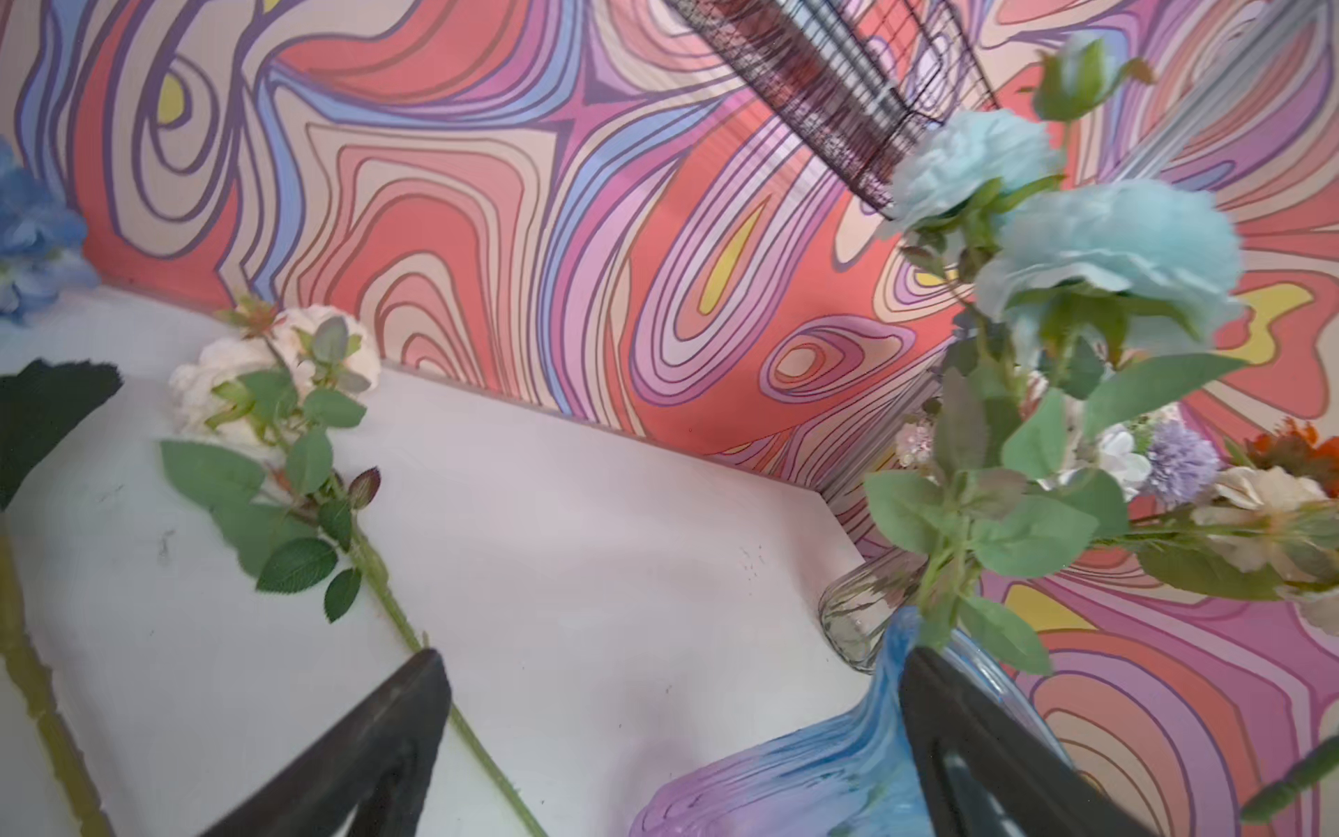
Ignore everything else; how wide is the blue hydrangea at 983,146? No need to be exact. Say it as you would aloud. -> three centimetres
Determine whether the blue hydrangea at 983,146 or the green stem at 365,553 is closer to the camera. -> the blue hydrangea
